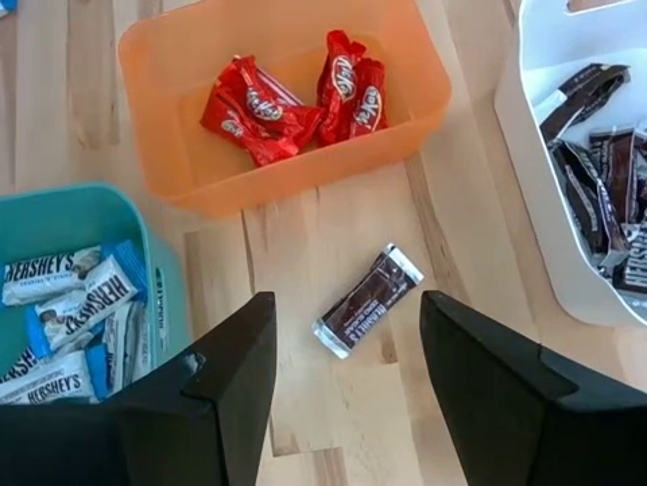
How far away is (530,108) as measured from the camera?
0.246 m

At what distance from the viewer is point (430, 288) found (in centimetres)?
28.5

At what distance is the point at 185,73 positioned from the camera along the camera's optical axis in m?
0.321

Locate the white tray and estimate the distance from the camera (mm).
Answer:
[523, 122], 259 mm

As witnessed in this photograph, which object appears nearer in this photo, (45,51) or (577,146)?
(577,146)

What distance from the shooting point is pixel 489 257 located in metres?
0.286

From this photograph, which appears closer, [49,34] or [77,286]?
[77,286]

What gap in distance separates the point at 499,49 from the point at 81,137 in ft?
1.060

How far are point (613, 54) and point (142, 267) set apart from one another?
1.149ft

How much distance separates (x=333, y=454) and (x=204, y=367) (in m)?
0.231

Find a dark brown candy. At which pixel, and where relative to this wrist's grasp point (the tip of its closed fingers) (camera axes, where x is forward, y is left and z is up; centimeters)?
(368, 300), offset (16.5, -1.9, -1.8)

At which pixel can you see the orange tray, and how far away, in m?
(167, 61), 0.304 m

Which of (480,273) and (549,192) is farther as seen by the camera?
(480,273)

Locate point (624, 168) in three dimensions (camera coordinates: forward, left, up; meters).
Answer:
(0.264, -0.182, 0.045)

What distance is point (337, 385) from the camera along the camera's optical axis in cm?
27.7

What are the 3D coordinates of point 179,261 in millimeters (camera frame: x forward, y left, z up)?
(297, 98, -12)

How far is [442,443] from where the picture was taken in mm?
263

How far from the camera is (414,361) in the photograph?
0.276 metres

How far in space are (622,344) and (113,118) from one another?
386 mm

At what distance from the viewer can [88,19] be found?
0.362 m
